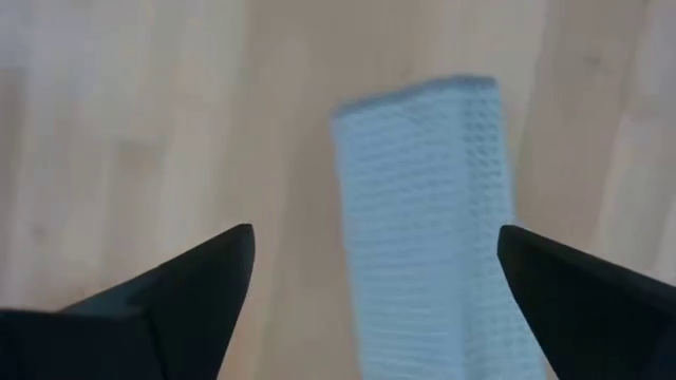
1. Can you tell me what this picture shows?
A light blue, textured piece of folded cloth lies on a pale wooden surface, with two dark gripper fingers reaching in from the lower corners.
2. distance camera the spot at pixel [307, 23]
22.6 cm.
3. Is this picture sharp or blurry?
It's rather blurry, with soft edges and little fine detail.
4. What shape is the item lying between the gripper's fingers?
It's a long, roughly rectangular strip.
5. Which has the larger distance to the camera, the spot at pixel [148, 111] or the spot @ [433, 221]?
I think the spot at pixel [148, 111].
